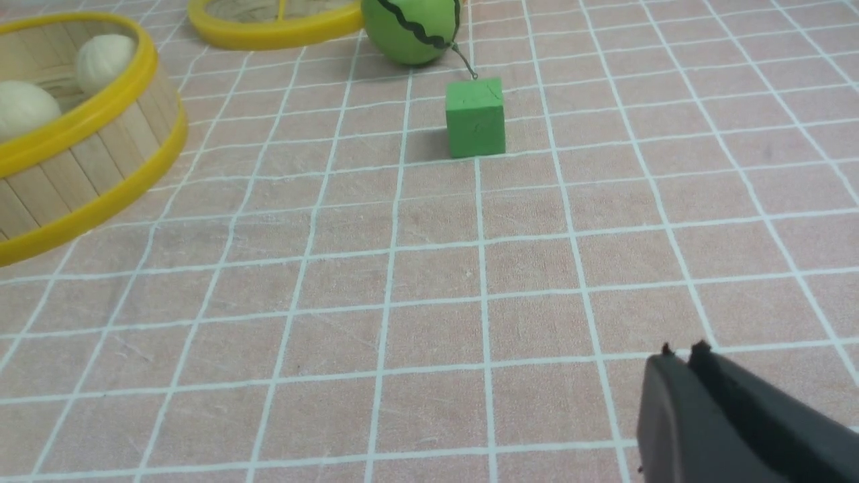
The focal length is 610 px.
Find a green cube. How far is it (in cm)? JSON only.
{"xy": [475, 96], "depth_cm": 38.5}
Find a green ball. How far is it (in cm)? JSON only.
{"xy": [410, 25], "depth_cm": 44.9}
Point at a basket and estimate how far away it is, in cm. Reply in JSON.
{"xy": [82, 166], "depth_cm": 37.7}
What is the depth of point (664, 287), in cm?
29.7
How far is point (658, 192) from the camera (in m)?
0.348
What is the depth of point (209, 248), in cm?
36.6
